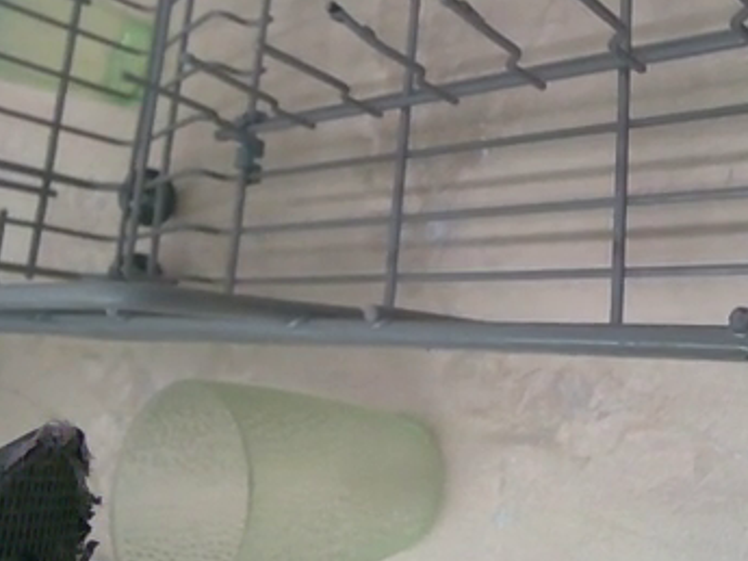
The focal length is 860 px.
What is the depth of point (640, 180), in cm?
34.4
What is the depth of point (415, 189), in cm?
41.3
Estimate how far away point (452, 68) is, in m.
0.418
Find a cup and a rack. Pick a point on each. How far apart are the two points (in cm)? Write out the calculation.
Cup: at (274, 497), depth ~ 28.0 cm
Rack: at (621, 111), depth ~ 32.2 cm
Offset in the image plane ~ 17.8 cm
Depth offset = 32.2 - 28.0 = 4.2 cm
Straight-line distance = sqrt(offset in the image plane**2 + depth offset**2) = sqrt(17.8**2 + 4.2**2) = 18.3 cm
